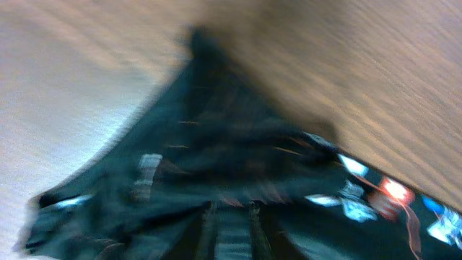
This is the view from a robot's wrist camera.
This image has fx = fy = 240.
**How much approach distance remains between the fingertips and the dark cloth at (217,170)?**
I'd say 8.2 cm.

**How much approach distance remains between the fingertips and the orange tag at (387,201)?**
I'd say 9.5 cm.

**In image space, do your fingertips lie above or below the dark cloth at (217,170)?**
The fingertips appear below the dark cloth at (217,170) in the picture.

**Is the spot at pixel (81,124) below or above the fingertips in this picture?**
The spot at pixel (81,124) appears above the fingertips in the picture.

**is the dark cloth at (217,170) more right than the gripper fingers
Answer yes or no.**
no

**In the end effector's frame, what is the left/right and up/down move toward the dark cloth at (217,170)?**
In the gripper's own frame, pointing the fingers straight at the dark cloth at (217,170) calls for a shift of 1.2 cm to the left and 3.8 cm down.

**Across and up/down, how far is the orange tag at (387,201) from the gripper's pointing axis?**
It's 14.4 cm to the right and 8.3 cm down in the gripper's frame.

